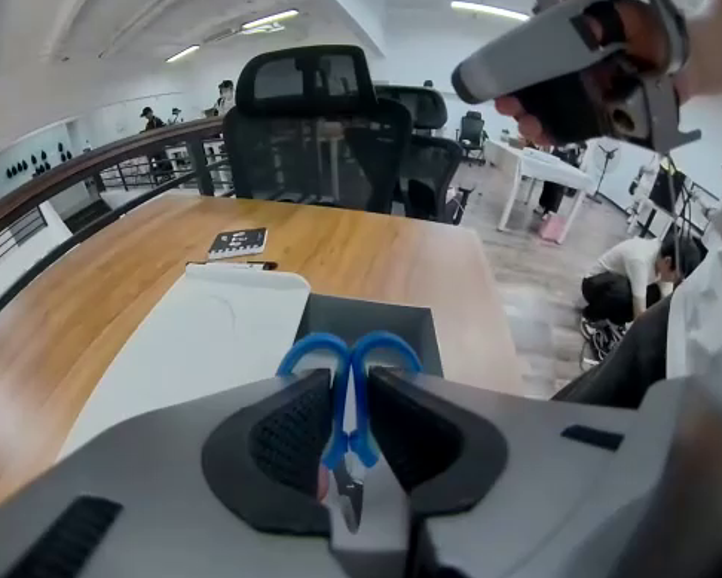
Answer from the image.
Can you tell how far the spot at column 228, row 274 is from the camera, in millimetres? 203 millimeters
Which one's nearer, the spot at column 266, row 297 or the spot at column 403, row 190? The spot at column 266, row 297
Estimate the distance between the camera and the spot at column 391, row 306. Report lengths in millimetres. 215 millimeters
the spot at column 458, row 204 vs the spot at column 306, row 271, which is further away The spot at column 458, row 204
Depth estimate for the spot at column 436, row 204, please. Report lengths in millimetres. 1021 millimeters
